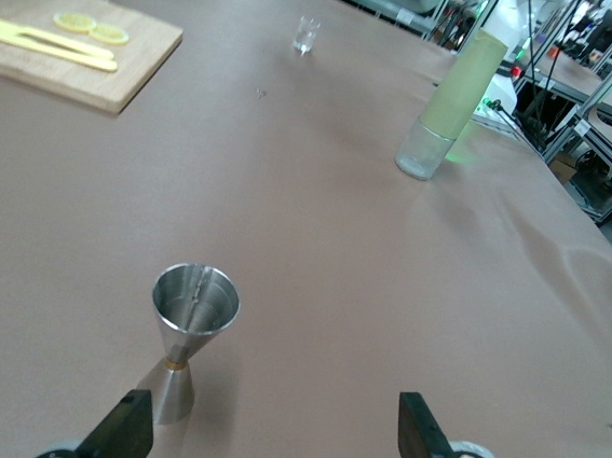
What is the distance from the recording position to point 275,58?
0.894 meters

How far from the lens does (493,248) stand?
63.4 cm

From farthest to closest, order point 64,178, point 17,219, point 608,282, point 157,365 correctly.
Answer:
point 608,282, point 64,178, point 17,219, point 157,365

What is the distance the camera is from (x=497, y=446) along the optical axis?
36.5cm

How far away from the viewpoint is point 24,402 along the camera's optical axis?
258 millimetres

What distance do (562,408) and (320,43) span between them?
0.982 m

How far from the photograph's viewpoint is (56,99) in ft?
1.650

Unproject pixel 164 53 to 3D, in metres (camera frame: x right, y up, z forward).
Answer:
(-0.226, 0.281, 0.673)

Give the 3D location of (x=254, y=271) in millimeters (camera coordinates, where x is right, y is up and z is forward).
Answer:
(-51, -42, 415)

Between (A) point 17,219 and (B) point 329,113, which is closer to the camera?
(A) point 17,219

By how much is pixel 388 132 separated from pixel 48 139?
58.3cm

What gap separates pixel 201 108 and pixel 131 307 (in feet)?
1.217

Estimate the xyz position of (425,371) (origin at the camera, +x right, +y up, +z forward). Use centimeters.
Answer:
(11.6, -13.8, 40.1)

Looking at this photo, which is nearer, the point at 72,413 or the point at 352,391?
the point at 72,413

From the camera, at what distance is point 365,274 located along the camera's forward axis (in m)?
0.476

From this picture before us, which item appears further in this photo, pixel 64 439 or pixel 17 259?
pixel 17 259

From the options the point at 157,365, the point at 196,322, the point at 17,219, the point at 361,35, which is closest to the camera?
the point at 196,322

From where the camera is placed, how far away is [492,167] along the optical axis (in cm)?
89.7

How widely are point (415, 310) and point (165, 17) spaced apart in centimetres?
75.1

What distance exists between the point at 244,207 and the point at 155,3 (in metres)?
0.638

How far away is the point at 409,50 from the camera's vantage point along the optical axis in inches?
57.04

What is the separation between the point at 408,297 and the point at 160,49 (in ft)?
1.782

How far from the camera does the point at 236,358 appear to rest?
1.103 ft
